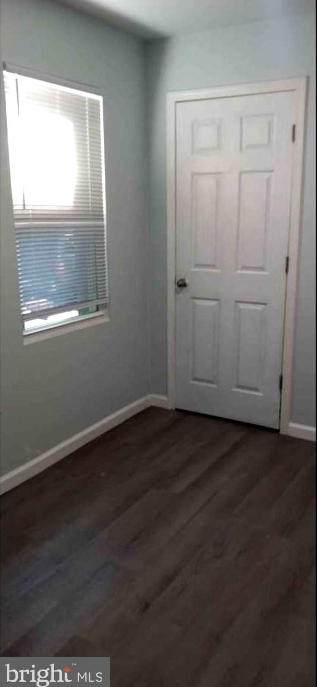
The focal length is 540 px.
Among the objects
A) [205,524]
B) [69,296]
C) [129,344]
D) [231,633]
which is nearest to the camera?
[231,633]

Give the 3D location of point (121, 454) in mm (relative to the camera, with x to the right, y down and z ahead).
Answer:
(-208, 630, 3056)

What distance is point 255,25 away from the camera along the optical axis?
288cm

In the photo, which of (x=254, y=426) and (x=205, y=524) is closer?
(x=205, y=524)

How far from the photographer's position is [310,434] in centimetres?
318

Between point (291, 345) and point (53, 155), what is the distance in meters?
1.67

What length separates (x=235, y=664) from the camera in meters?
1.67

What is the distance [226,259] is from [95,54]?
4.37ft

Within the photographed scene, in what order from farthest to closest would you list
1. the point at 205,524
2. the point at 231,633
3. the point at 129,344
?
the point at 129,344
the point at 205,524
the point at 231,633

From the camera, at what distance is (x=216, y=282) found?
10.9 feet

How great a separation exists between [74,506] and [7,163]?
1605mm

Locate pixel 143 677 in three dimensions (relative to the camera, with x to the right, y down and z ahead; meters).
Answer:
(-0.05, 1.01, 1.63)

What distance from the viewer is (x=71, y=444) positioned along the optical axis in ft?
10.1

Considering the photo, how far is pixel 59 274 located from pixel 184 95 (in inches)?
52.2

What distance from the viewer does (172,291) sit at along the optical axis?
3511mm

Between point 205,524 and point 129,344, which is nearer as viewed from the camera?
point 205,524

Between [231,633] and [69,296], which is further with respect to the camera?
[69,296]

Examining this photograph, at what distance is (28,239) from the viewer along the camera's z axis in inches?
103

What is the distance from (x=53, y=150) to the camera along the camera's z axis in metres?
2.72

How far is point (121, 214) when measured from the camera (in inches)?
129

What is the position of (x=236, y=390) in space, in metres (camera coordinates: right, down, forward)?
(0.49, 0.30, 3.41)

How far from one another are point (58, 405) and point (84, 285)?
0.69 m

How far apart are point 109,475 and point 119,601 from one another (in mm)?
933
